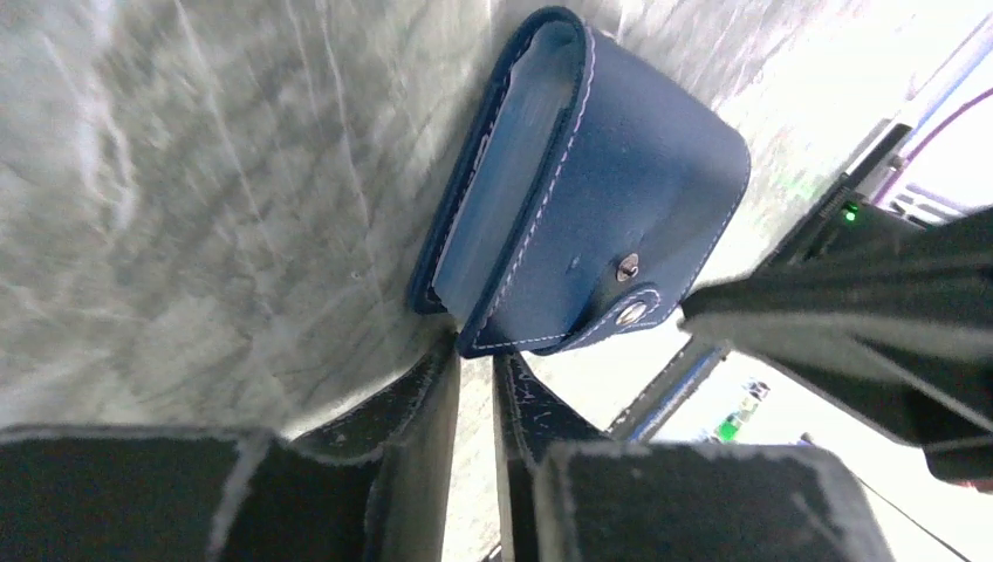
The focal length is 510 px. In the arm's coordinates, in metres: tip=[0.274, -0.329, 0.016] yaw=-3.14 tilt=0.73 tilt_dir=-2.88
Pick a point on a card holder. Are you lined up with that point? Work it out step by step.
Card holder: pixel (597, 182)
Where the gripper would land if it went straight down: (462, 332)
Gap right in the image ≈ 0.017 m
Gap up in the image ≈ 0.058 m
Image right, in the arm's axes = (cos(yaw), sin(yaw)) = (cos(-3.14), sin(-3.14)) = (-1.000, -0.002)
Image up, in the arm's axes = (-sin(yaw), cos(yaw)) = (0.002, -1.000)
Move = gap right · image right + gap up · image up = 0.017 · (-1.000, -0.002) + 0.058 · (0.002, -1.000) = (-0.017, -0.058) m
Target = tip + move = (0.274, -0.329) + (-0.017, -0.058) = (0.257, -0.387) m
Length of the move = √((-0.017)² + (-0.058)²) = 0.060 m
Lined up (within 0.02 m)? 0.060 ≥ 0.02, so no
